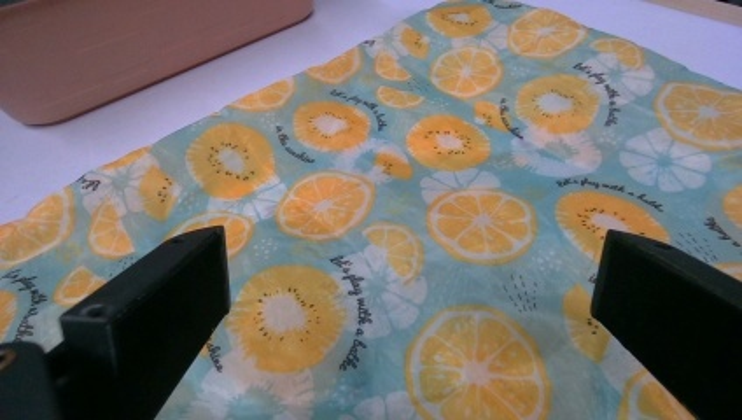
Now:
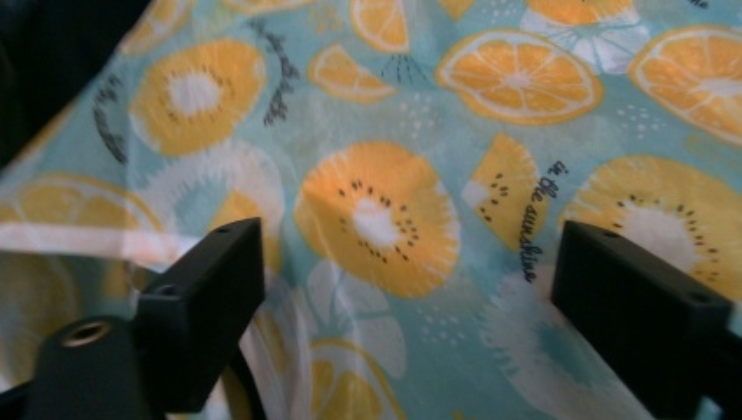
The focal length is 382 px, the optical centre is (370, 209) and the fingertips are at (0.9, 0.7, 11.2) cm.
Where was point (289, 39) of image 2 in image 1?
[39, 275]
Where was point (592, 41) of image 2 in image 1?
[252, 202]
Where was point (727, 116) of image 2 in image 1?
[323, 222]
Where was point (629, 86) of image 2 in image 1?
[275, 222]
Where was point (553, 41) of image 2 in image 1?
[229, 211]
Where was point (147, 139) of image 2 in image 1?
out of view
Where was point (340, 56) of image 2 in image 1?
[83, 272]
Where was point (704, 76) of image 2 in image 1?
[317, 201]
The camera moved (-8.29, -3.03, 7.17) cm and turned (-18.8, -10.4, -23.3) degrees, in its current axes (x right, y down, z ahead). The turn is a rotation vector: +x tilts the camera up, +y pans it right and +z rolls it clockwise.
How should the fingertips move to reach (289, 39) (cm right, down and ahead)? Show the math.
Same point in image 1: (39, 275)
Lens distortion: small
Without the rotation = (39, 275) rotated by (18.8, 10.4, 23.3) degrees = (156, 38)
Shift in x = 156 - 289 = -133 px
Pixels from centre = 156 - 370 = -214 px
Depth = (focal length × move right - pixels from centre × move ahead) / shift = (382 × (-8.29) - (-214) × 7.17) / (-133) = (-3166.78 - (-1534.38)) / (-133) = -1632.4 / (-133) = 12.3 cm
Right of the camera = (x - centre x) × depth / focal length = (289 - 370) × 12.3 / 382 = -2.6 cm
Down from the camera = (y - centre y) × depth / focal length = (39 - 209) × 12.3 / 382 = -5.5 cm
From the fingertips = (right, down, depth) - fingertips = (-2.6, -5.5, 12.3) - (0.9, 0.7, 11.2) = (-3.5, -6.2, 1.1) cm
Would closing now pinch that exact spot? no
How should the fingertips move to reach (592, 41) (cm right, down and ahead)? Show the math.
Same point in image 1: (252, 202)
Lens distortion: small
Without the rotation = (252, 202) rotated by (18.8, 10.4, 23.3) degrees = (356, 42)
Shift in x = 356 - 592 = -236 px
Pixels from centre = 356 - 370 = -14 px
Depth = (focal length × move right - pixels from centre × move ahead) / shift = (382 × (-8.29) - (-14) × 7.17) / (-236) = (-3166.78 - (-100.38)) / (-236) = -3066.4 / (-236) = 13.0 cm
Right of the camera = (x - centre x) × depth / focal length = (592 - 370) × 13.0 / 382 = 7.6 cm
Down from the camera = (y - centre y) × depth / focal length = (41 - 209) × 13.0 / 382 = -5.7 cm
From the fingertips = (right, down, depth) - fingertips = (7.6, -5.7, 13.0) - (0.9, 0.7, 11.2) = (6.7, -6.4, 1.8) cm
Would closing now pinch that exact spot? no
